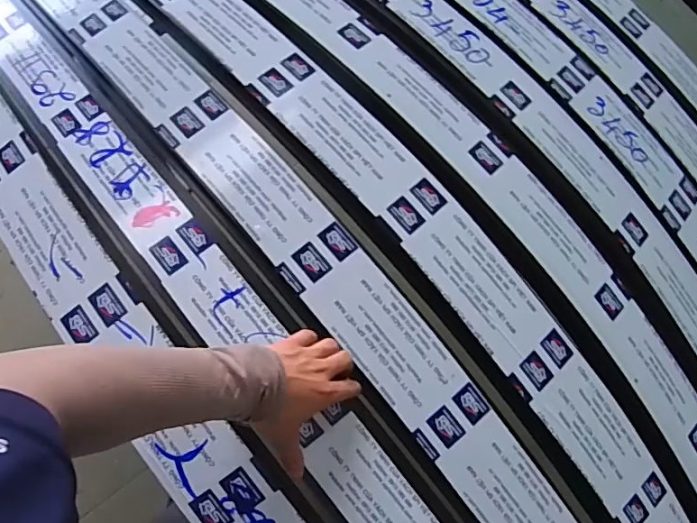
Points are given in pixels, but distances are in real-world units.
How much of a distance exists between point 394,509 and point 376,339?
196 mm

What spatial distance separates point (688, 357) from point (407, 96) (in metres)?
0.54

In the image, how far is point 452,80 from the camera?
745 millimetres

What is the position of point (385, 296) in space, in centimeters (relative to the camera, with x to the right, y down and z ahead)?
(4.3, 4.0, 64.8)

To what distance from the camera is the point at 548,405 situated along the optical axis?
63.7 centimetres

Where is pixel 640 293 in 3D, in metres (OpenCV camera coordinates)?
(0.412, 0.037, 0.693)

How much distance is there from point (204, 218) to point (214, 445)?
0.27 meters

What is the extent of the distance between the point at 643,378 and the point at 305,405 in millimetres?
466

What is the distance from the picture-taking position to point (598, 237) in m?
0.71

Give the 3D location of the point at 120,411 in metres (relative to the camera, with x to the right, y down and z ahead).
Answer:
(-0.153, 0.103, 0.344)

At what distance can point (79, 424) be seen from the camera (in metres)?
0.31

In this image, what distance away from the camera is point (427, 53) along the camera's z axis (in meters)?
0.76

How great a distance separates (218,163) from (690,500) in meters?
0.81

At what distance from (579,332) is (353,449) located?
0.32m

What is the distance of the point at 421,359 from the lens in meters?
0.63

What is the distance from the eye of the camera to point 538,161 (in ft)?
2.38

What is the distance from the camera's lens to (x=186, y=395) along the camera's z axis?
0.41 m

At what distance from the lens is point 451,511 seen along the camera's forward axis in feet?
1.94
